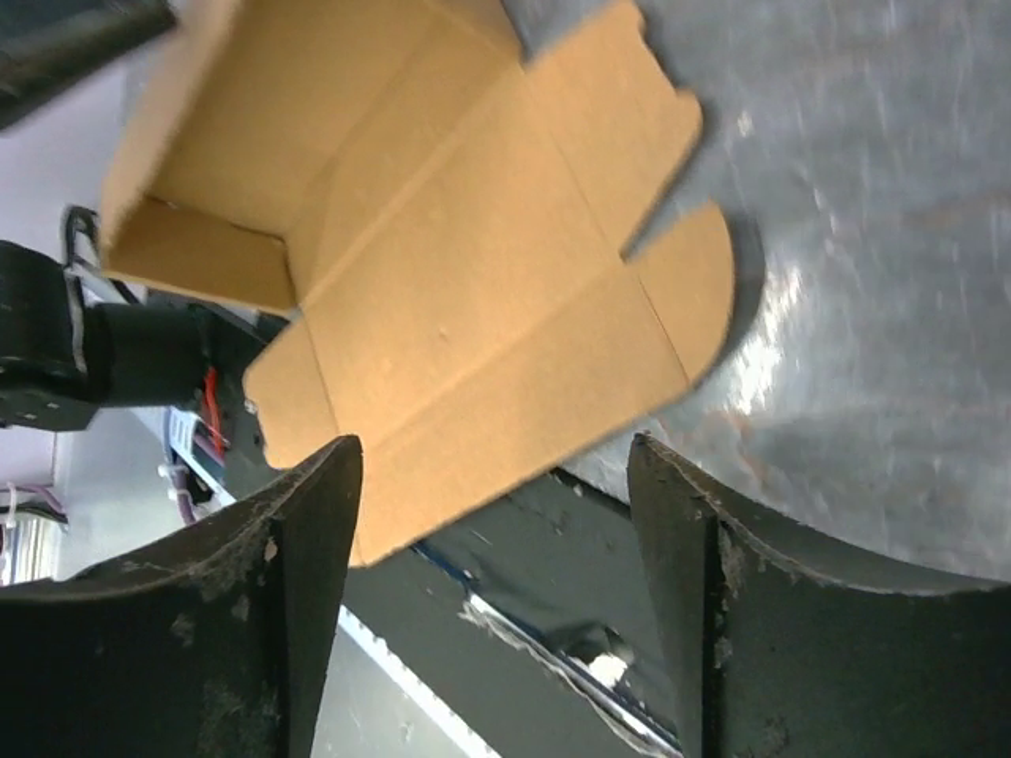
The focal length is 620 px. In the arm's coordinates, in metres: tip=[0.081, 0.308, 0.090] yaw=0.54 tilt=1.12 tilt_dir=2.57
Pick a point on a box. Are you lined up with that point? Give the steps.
Box: pixel (359, 165)
Going straight down, the gripper lands at: (642, 443)
Gap right in the picture: about -0.149 m
Gap up in the picture: about 0.133 m
Picture right, in the arm's axes = (cos(yaw), sin(yaw)) = (cos(0.54), sin(0.54)) = (0.858, 0.514)
Picture up, in the arm's axes = (-sin(yaw), cos(yaw)) = (-0.514, 0.858)
Move = gap right * picture right + gap up * picture up = -0.149 * (0.858, 0.514) + 0.133 * (-0.514, 0.858) = (-0.196, 0.038) m
New position = tip + move = (0.081, 0.308) + (-0.196, 0.038) = (-0.115, 0.346) m
Length of the move = sqrt((-0.196)^2 + 0.038^2) = 0.200 m
Lined up (within 0.02 m)? 0.200 >= 0.02, so no
